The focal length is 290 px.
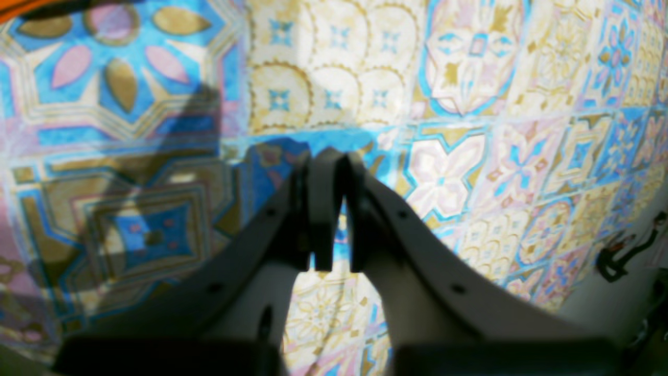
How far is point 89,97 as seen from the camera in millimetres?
105

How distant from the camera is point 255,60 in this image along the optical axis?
125 millimetres

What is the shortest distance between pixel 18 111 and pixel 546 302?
0.550m

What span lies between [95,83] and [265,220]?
86 millimetres

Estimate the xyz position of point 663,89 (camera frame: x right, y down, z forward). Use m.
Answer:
(0.366, -0.111, 0.309)

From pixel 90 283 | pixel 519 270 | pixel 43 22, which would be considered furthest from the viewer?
pixel 519 270

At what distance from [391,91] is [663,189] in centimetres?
58.6

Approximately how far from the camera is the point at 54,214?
0.114 m

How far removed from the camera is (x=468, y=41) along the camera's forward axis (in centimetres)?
16.9

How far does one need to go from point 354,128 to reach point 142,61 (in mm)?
100

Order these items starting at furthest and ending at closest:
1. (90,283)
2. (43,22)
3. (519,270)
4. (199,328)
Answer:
(519,270) > (90,283) > (43,22) > (199,328)

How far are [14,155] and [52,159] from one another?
0.011 metres

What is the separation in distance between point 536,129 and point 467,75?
100 mm

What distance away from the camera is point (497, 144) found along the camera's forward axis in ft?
0.717

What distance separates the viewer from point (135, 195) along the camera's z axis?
0.409ft

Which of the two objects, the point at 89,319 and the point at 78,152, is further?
the point at 89,319

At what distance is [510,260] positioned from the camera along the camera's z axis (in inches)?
11.97

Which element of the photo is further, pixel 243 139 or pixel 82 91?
pixel 243 139

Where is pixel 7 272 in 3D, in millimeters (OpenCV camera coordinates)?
(-134, 34, 115)

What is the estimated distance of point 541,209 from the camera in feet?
0.953

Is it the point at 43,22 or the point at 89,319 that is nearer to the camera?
the point at 43,22

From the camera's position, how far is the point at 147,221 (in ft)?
0.430

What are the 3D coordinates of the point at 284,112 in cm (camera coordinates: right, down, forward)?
(-2.4, -3.7, 13.9)
